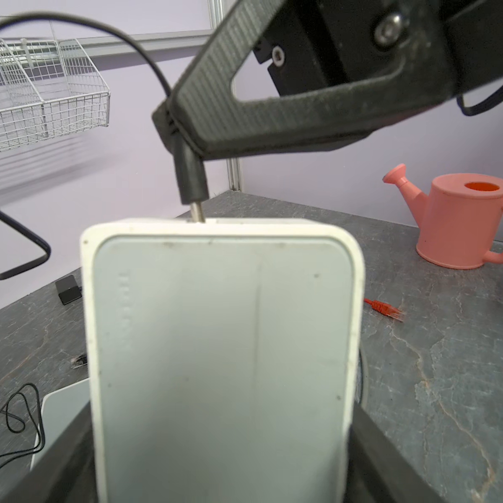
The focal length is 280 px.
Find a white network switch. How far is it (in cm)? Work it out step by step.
Pixel: (221, 348)
Edge pixels: (89, 360), (358, 360)
Size in the image = 358 − 89 = 269 px
Real size ≈ 6.5 cm
Depth = focal length × real size ÷ size in the image = 280 × 6.5 ÷ 269 = 6.8 cm
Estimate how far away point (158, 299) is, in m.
0.067
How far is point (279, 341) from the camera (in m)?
0.067
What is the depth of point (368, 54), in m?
0.087
